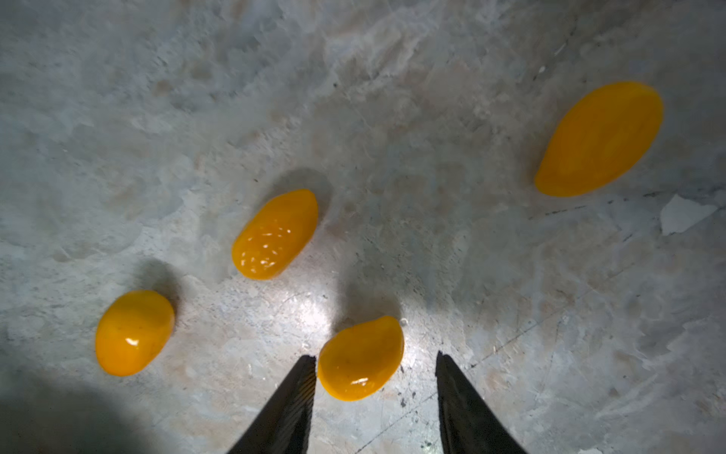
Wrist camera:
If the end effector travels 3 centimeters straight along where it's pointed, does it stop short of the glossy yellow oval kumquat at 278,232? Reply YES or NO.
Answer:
NO
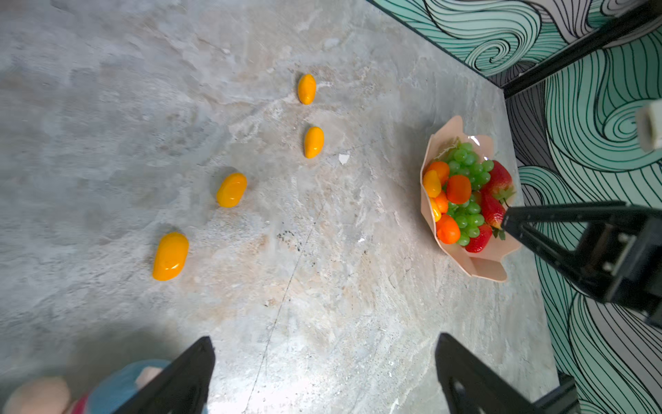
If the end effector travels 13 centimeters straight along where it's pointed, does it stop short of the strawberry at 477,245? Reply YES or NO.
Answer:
YES
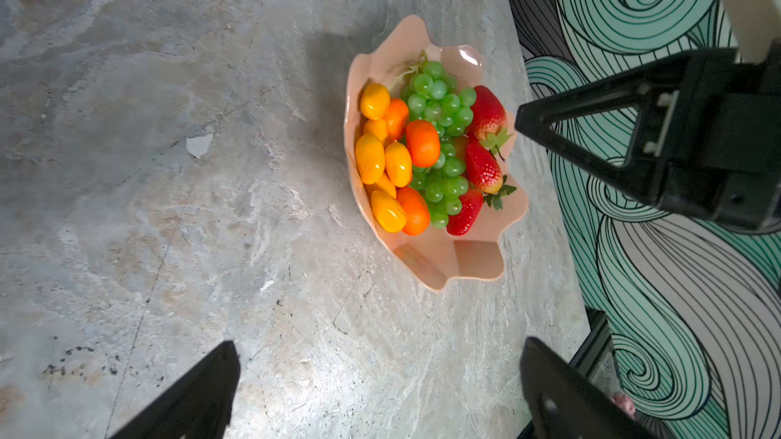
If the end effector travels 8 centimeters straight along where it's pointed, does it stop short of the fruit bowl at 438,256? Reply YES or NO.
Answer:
YES
